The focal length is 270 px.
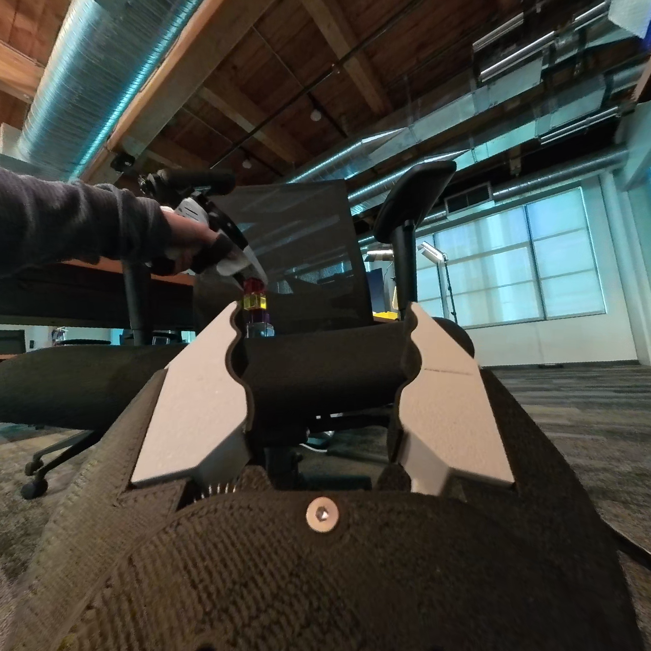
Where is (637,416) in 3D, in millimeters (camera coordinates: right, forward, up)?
(1616, 1414, -473)

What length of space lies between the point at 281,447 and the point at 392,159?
14.479 ft

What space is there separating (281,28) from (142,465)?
3710 millimetres

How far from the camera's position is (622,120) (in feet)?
11.524

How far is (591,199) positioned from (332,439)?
18.184 ft

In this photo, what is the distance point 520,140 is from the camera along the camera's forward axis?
10.366ft

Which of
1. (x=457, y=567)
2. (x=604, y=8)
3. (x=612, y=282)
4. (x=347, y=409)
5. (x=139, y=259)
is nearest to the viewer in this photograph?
(x=457, y=567)

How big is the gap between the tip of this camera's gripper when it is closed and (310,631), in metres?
0.128

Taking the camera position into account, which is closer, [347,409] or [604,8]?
[347,409]

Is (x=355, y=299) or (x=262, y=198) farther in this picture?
(x=262, y=198)

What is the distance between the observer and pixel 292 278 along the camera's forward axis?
2.459ft

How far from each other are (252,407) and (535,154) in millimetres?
5739

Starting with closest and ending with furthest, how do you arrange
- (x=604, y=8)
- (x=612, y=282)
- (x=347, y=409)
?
(x=347, y=409) < (x=604, y=8) < (x=612, y=282)

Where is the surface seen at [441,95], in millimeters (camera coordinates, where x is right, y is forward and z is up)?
(1184, 2777, 2343)

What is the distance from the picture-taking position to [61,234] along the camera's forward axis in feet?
0.765

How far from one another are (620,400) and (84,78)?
4.392 meters

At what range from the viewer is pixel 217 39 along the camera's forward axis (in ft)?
6.787

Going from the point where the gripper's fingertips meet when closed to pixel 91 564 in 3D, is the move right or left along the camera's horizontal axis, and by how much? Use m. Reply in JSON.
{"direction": "left", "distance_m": 0.040}

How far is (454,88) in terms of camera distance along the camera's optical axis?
2710 millimetres

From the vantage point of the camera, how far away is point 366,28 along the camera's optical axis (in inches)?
101.56

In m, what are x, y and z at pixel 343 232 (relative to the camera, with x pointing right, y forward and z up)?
(0.054, 0.802, 0.272)

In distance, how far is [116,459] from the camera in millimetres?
63

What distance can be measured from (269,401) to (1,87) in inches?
166.79

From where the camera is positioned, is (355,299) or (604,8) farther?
(604,8)

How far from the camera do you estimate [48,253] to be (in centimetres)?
23.4

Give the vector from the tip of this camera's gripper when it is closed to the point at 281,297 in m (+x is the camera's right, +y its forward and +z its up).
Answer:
(-0.117, 0.579, 0.061)

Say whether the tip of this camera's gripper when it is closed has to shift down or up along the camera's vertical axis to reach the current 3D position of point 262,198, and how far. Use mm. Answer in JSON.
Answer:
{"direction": "up", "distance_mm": 377}
